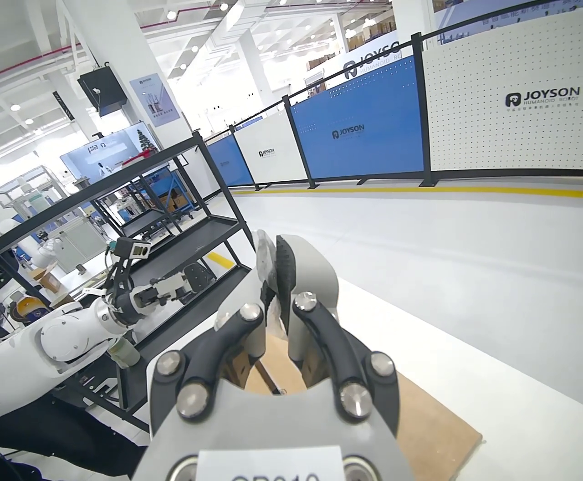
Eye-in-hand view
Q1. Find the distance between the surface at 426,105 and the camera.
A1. Roughly 1.70 metres

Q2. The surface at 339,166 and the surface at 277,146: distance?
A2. Roughly 1.01 metres

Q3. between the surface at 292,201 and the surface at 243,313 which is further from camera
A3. The surface at 292,201

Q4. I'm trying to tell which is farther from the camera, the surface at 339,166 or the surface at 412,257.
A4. The surface at 339,166

